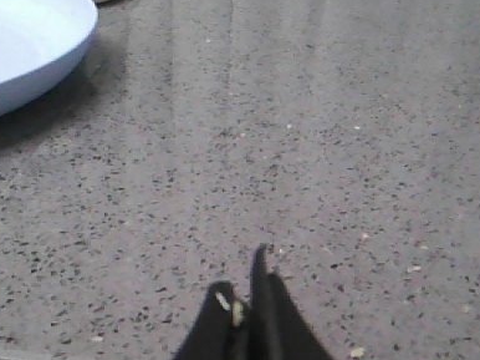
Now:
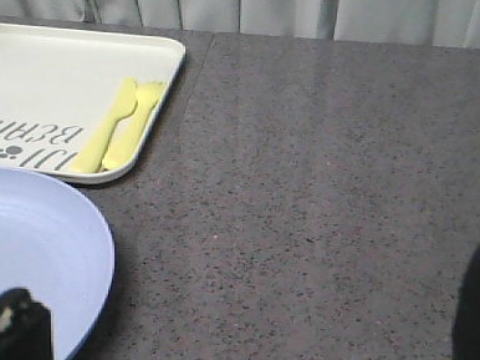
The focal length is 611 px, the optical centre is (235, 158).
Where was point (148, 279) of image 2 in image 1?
[135, 63]
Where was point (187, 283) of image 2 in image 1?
[177, 67]
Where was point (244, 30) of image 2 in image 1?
out of view
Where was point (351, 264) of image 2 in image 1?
[354, 61]
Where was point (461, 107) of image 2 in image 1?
out of view
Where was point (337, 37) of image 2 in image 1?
out of view
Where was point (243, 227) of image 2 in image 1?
[238, 36]
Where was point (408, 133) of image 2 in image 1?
out of view
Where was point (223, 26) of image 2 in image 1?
out of view
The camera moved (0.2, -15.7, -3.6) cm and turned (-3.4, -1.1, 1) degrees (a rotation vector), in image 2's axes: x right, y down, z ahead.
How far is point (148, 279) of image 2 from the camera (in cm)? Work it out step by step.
In image 1: (135, 63)
Lens distortion: small
Corrected for the turn = (135, 63) rotated by (3.4, 1.1, -1) degrees = (144, 28)
Shift in y = 28 - 279 = -251 px
Pixels from centre = 28 - 158 = -130 px
Depth = (focal length * move down - pixels from centre * move ahead) / shift = (611 * (-15.7) - (-130) * (-3.6)) / (-251) = (-9592.7 - 468) / (-251) = -10060.7 / (-251) = 40.1 cm
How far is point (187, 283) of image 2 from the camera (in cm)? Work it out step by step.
In image 1: (177, 67)
Lens distortion: small
Corrected for the turn = (177, 67) rotated by (3.4, 1.1, -1) degrees = (186, 31)
Shift in y = 31 - 283 = -252 px
Pixels from centre = 31 - 158 = -127 px
Depth = (focal length * move down - pixels from centre * move ahead) / shift = (611 * (-15.7) - (-127) * (-3.6)) / (-252) = (-9592.7 - 457.2) / (-252) = -10049.9 / (-252) = 39.9 cm
